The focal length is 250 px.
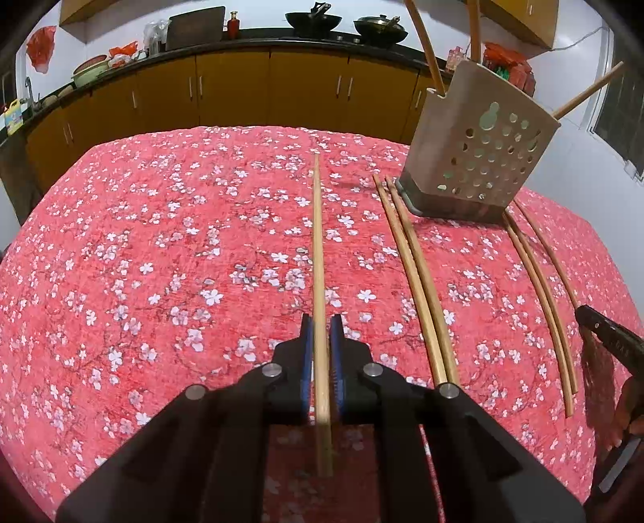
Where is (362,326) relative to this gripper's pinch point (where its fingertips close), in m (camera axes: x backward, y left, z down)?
(-0.002, -0.023, 0.000)

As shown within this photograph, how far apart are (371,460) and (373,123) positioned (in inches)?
54.92

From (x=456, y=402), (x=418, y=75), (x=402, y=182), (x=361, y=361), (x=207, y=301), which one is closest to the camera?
(x=456, y=402)

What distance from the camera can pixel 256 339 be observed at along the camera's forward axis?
0.12 m

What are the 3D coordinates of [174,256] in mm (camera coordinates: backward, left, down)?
(-143, 97, -4)

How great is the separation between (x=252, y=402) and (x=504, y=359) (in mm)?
158

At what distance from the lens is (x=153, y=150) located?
0.23 metres

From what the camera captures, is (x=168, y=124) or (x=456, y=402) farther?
(x=168, y=124)

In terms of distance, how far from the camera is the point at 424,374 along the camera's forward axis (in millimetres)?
117

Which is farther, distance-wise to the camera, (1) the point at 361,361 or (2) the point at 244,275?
(2) the point at 244,275

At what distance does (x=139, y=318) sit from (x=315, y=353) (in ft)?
0.34

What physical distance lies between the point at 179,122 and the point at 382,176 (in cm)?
133.4

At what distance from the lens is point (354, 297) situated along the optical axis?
143 mm

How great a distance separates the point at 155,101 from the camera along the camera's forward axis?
0.89 meters

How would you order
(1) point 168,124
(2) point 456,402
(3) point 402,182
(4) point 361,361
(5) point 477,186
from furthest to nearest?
(1) point 168,124 > (3) point 402,182 > (5) point 477,186 > (4) point 361,361 > (2) point 456,402

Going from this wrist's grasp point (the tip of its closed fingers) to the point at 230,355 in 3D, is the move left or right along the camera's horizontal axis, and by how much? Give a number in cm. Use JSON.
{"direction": "left", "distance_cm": 4.5}

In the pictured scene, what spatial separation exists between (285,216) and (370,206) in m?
0.07

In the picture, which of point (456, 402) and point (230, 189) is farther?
point (230, 189)

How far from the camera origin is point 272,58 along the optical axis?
84.9cm

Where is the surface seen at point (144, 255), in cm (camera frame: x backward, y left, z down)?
(-14.0, 12.3, -0.5)

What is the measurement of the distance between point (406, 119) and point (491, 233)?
1.24 metres

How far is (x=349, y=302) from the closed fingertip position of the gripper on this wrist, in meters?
0.02

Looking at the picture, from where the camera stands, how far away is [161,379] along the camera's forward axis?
0.10m

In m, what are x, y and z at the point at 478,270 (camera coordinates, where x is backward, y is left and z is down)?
(-0.172, -0.128, 0.006)

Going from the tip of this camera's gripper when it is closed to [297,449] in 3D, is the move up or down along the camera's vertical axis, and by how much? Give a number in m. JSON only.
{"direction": "down", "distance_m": 0.049}

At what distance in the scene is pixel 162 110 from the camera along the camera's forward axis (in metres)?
0.94

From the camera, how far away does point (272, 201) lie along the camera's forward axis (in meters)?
0.19
